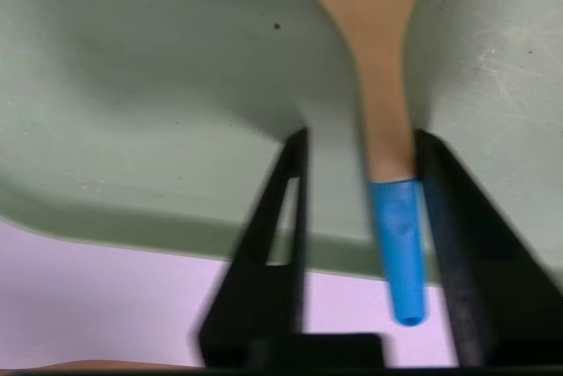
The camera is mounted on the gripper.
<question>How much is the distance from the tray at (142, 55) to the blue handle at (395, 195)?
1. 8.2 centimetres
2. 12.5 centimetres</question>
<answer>1. 8.2 centimetres</answer>
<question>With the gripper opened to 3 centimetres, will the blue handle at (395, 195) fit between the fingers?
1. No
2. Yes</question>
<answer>2. Yes</answer>
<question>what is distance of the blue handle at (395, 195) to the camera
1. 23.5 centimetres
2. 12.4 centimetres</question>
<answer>2. 12.4 centimetres</answer>
